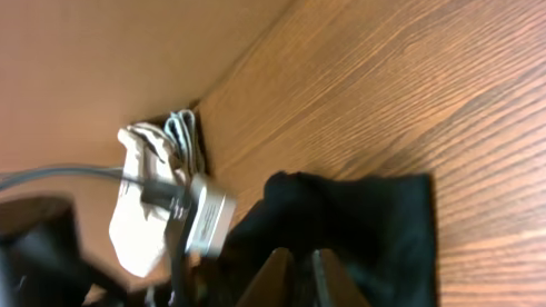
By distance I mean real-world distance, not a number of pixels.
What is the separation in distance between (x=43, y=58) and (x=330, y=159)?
16.14 inches

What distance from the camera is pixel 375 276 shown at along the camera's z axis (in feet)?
1.190

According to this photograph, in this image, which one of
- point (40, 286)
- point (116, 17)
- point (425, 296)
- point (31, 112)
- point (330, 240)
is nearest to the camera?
point (40, 286)

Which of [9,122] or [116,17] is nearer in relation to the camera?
[116,17]

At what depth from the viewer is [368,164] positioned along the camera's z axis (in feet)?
1.321

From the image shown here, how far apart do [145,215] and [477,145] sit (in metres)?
0.562

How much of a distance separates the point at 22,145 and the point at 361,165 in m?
0.674

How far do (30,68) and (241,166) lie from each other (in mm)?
331

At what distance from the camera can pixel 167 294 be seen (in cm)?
24.3

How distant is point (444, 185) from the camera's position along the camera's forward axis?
33.1 centimetres

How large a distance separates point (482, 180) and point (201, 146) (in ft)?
1.773

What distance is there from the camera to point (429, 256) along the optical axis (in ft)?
1.099

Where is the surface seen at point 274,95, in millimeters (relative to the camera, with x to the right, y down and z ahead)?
(3, -89, 548)

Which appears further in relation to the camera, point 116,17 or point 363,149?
point 116,17

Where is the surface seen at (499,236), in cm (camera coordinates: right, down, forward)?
(19.1, 7.0, 29.1)

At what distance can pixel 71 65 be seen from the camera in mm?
536

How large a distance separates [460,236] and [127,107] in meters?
0.610

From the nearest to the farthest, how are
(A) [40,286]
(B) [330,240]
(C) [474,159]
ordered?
(A) [40,286] → (C) [474,159] → (B) [330,240]

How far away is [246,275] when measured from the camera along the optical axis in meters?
0.258

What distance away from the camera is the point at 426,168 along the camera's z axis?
1.134 ft

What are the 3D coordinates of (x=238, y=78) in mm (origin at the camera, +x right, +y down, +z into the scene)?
(-58, -131, 631)

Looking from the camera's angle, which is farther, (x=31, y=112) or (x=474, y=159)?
(x=31, y=112)

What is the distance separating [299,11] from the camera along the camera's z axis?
1.655ft
